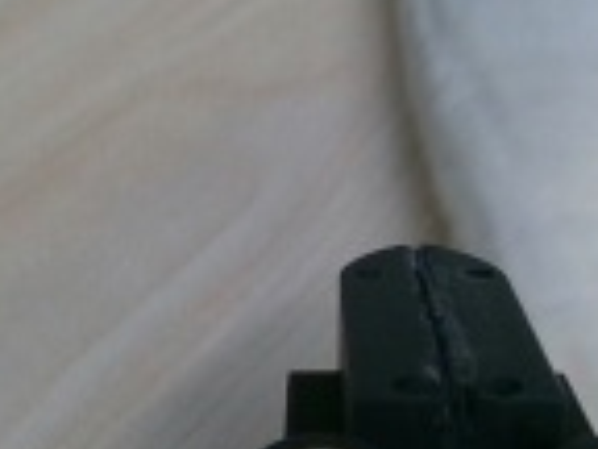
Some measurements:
**How far off is the surface at (438, 268) from whoever took this picture?**
Depth: 100 mm.

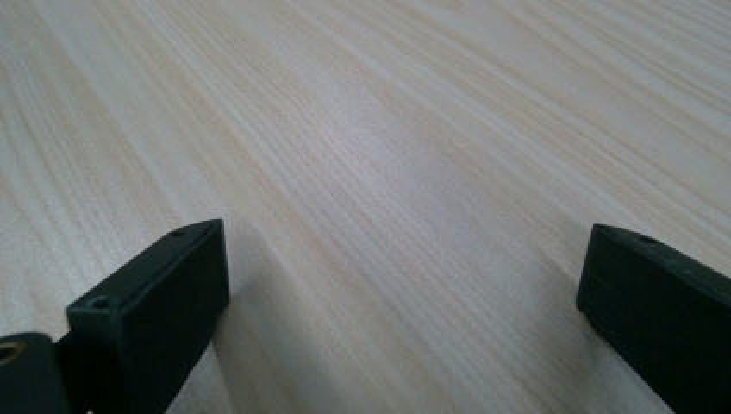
**How far off is the surface at (195, 94) from whoever took this picture?**
Depth: 132 mm.

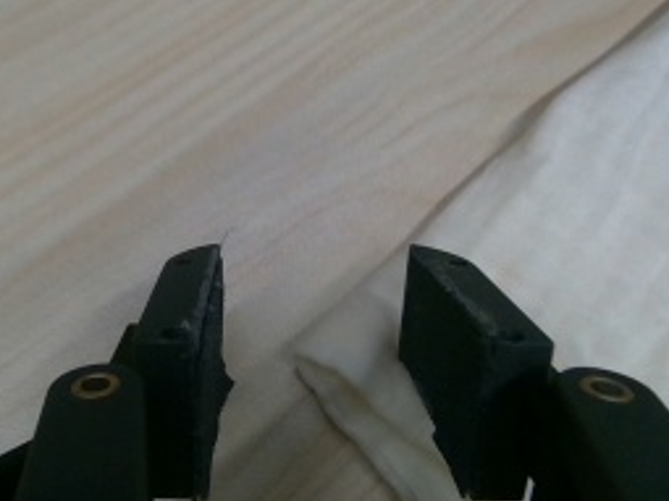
**How far off is the surface at (253, 310) from whoever took this picture?**
Depth: 117 mm.

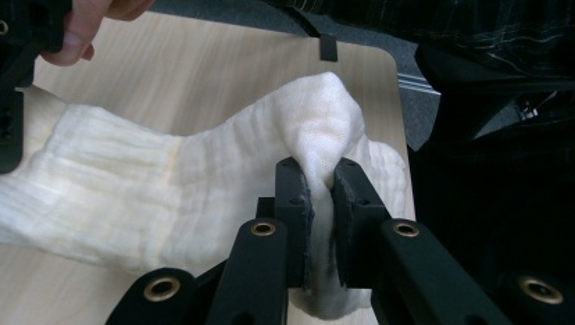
**How far off is the surface at (92, 292) from whoever took this picture?**
Depth: 205 mm.

